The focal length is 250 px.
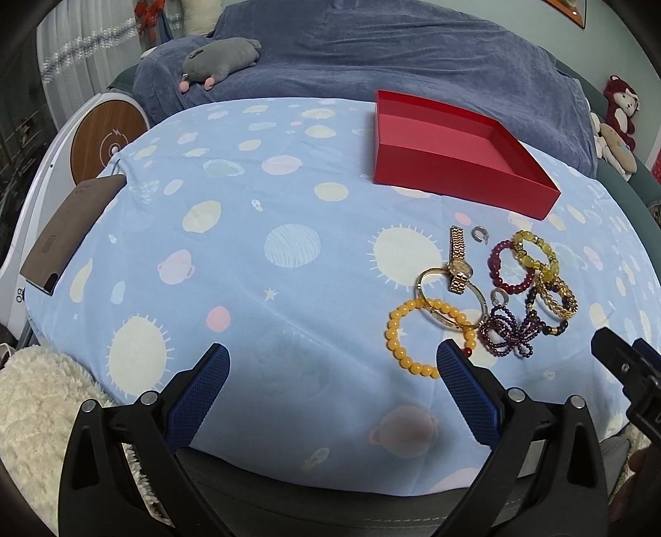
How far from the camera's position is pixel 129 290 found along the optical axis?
6.80 inches

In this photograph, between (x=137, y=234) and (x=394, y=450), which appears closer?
(x=394, y=450)

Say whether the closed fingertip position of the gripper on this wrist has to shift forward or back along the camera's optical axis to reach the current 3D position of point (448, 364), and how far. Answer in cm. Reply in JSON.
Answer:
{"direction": "back", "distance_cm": 3.4}

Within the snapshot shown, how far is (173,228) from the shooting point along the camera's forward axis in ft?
0.71

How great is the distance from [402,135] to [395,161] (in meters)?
0.15

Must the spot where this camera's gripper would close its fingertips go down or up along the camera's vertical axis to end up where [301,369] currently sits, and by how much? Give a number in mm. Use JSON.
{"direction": "down", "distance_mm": 27}

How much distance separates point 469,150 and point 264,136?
0.32 m

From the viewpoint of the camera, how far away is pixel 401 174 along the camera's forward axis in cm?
24.6

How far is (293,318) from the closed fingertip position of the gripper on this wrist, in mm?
44

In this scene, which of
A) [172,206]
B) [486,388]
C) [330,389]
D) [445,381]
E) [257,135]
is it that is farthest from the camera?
[257,135]

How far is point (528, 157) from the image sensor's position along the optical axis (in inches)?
10.54

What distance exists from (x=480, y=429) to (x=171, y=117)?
72.1 centimetres

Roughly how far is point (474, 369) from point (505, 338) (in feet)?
0.36

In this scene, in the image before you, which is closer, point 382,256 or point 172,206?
point 382,256

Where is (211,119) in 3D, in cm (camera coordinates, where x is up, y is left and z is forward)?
(29.2, 23.5, 39.8)

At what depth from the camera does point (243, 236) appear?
21.1 cm

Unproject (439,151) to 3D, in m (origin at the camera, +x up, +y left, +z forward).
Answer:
(0.170, -0.158, 0.320)

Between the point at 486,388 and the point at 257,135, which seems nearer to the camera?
the point at 486,388

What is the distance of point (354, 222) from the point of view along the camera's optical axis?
0.22m

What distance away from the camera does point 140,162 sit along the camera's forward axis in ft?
1.02

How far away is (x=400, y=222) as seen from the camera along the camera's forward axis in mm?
226

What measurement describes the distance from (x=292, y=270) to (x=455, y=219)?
168mm

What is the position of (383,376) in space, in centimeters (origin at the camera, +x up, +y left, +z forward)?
(-6.7, -3.2, 14.4)

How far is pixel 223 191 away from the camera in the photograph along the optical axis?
0.25 m

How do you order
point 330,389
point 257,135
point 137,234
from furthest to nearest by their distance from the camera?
point 257,135 > point 137,234 > point 330,389

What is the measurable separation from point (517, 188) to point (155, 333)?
0.38 metres

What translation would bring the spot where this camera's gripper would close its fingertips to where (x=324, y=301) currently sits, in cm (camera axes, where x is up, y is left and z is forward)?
(1.2, 0.4, 4.5)
